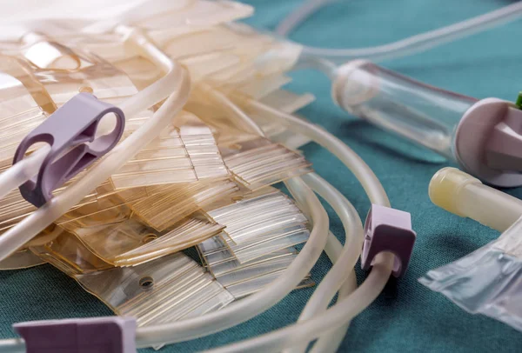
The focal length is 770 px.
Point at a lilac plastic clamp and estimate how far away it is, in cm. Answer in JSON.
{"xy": [67, 137], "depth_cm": 21.4}
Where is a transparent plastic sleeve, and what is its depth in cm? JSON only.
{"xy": [400, 103], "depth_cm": 31.7}
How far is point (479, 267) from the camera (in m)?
0.219
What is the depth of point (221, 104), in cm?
31.2
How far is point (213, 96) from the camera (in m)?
0.316
